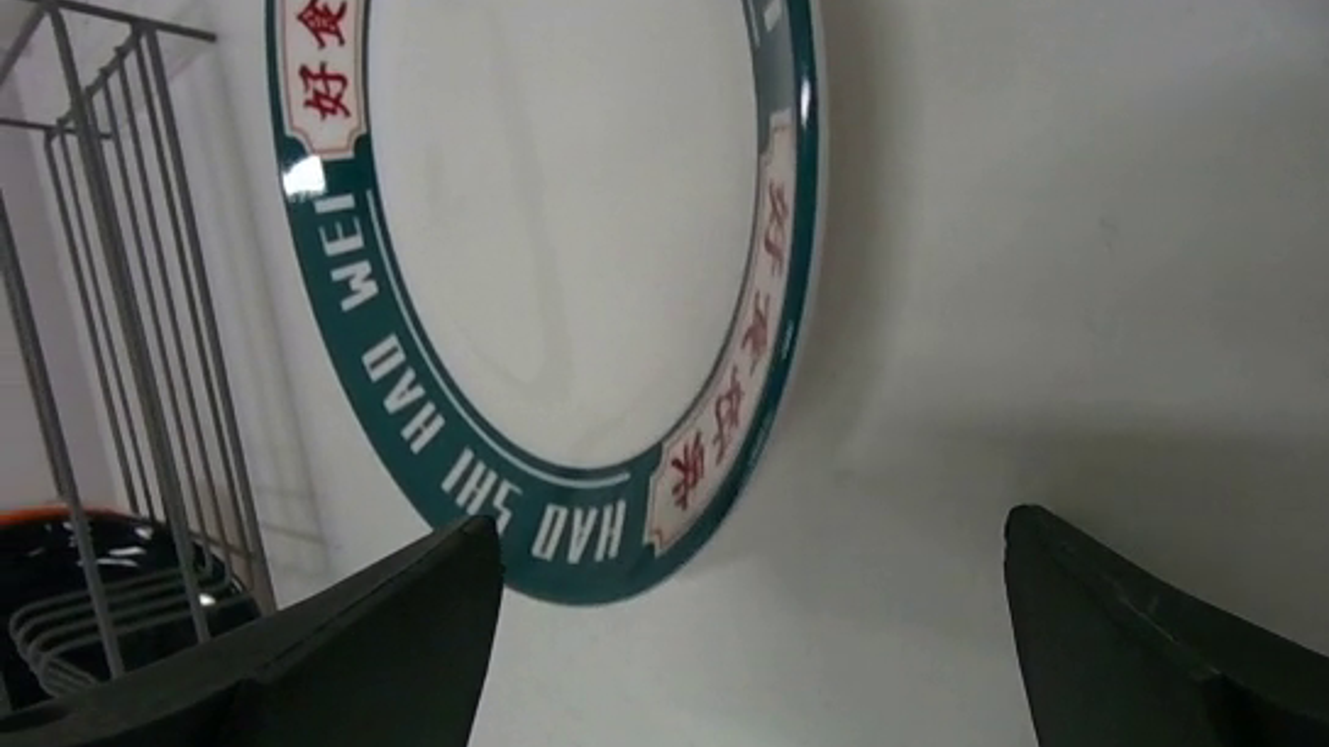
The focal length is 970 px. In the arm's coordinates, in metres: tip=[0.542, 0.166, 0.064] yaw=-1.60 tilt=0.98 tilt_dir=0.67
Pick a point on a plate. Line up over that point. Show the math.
Plate: pixel (546, 54)
Spot straight below the gripper: (876, 489)
Offset right in the image ~ -0.081 m
Offset up in the image ~ 0.082 m
Image right, in the arm's axes = (cos(yaw), sin(yaw)) = (cos(-1.60), sin(-1.60)) = (-0.029, -1.000)
Image up, in the arm's axes = (-sin(yaw), cos(yaw)) = (1.000, -0.029)
Move = offset right * image right + offset up * image up = -0.081 * (-0.029, -1.000) + 0.082 * (1.000, -0.029) = (0.084, 0.079) m
New position = tip + move = (0.542, 0.166) + (0.084, 0.079) = (0.626, 0.245) m
Length of the move = sqrt(0.084**2 + 0.079**2) = 0.115 m
Already lined up (within 0.02 m)? 0.115 >= 0.02, so no
